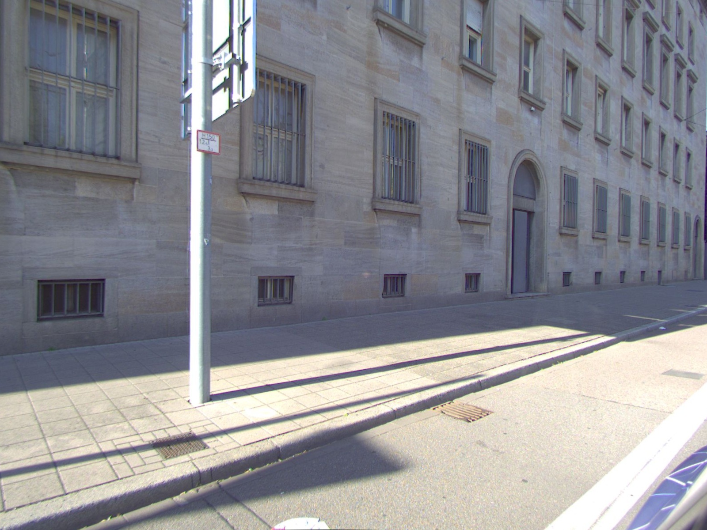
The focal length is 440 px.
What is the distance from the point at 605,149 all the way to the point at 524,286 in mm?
8790

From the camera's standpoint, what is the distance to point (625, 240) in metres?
21.5

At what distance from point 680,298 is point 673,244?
1329 centimetres

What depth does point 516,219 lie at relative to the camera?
14.8 m

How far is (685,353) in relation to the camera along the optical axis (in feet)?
24.6

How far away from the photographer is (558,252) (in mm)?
16440

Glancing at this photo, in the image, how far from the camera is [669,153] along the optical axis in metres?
26.6

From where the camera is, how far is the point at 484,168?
13.1m

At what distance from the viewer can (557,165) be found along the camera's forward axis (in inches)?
637

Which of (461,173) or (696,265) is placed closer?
(461,173)

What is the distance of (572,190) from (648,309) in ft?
18.7

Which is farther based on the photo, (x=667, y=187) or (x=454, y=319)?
(x=667, y=187)

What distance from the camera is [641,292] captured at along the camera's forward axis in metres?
18.4

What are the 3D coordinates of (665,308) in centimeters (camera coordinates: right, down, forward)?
(947, 124, 1349)

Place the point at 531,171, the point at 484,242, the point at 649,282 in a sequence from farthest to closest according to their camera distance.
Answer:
the point at 649,282 → the point at 531,171 → the point at 484,242

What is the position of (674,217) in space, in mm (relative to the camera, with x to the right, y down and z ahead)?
(19835, -2759, 27495)

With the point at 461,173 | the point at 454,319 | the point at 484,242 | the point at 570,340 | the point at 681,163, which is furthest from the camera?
the point at 681,163

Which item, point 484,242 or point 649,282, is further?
point 649,282

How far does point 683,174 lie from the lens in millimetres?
28601

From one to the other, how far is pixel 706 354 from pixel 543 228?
29.1 feet

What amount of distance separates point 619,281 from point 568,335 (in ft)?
49.7

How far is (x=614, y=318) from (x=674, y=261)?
2179cm

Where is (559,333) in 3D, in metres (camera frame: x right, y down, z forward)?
(4.00, 1.24, 8.47)
